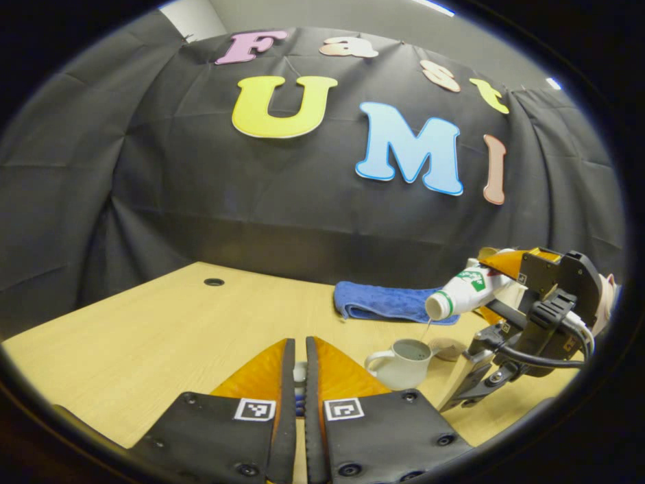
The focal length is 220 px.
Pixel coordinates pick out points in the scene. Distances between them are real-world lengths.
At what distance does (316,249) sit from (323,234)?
62mm

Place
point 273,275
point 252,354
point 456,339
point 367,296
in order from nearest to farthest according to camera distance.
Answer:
1. point 252,354
2. point 456,339
3. point 367,296
4. point 273,275

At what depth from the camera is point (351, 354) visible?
0.330 metres

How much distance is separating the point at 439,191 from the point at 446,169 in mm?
104

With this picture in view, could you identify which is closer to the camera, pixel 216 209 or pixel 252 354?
pixel 252 354

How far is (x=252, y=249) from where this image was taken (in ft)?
2.272

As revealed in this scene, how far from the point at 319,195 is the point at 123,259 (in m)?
0.815

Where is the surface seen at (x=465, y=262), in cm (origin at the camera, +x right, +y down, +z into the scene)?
(54.3, 8.4, 69.1)

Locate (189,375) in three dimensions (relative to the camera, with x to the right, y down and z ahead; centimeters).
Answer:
(-16.6, 20.0, 19.1)

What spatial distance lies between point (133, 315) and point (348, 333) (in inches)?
17.08

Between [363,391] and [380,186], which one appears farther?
[380,186]

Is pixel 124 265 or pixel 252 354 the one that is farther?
pixel 124 265

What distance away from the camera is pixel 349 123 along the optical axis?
2.083 ft

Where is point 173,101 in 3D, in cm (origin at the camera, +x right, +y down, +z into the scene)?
(-54.9, -63.1, 51.4)

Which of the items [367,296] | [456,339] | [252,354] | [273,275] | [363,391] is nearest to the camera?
[363,391]

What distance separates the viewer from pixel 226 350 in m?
0.275

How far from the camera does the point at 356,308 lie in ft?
1.607

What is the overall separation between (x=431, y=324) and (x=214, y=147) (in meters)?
0.873

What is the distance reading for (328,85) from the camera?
0.605 m

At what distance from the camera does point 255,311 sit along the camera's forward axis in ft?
1.437

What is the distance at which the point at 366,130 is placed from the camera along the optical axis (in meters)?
0.637

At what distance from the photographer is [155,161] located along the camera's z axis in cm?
55.3

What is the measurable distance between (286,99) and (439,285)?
0.930 m
